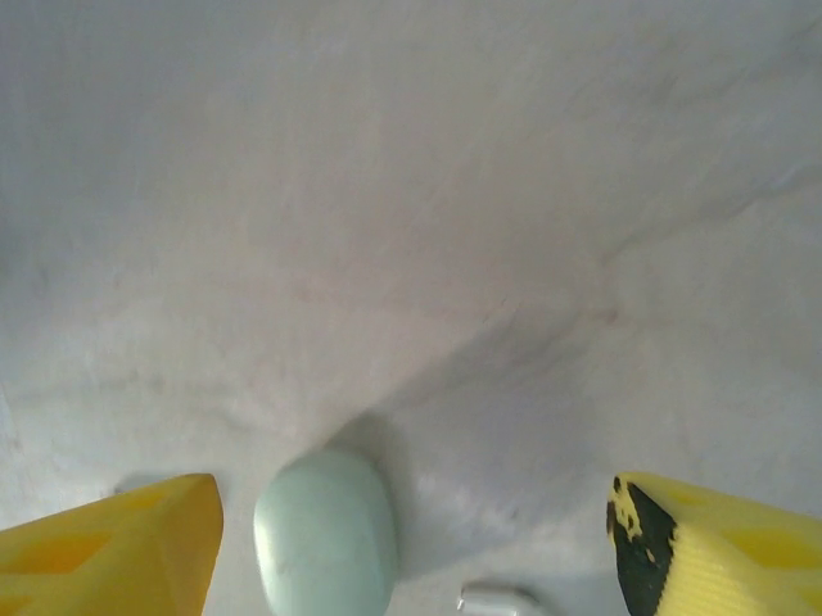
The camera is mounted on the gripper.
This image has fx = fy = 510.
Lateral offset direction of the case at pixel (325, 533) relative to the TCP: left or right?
Left
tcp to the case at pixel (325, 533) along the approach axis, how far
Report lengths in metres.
Around 0.037 m
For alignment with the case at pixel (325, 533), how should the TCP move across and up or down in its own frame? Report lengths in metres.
Left: 0.025 m / down: 0.053 m
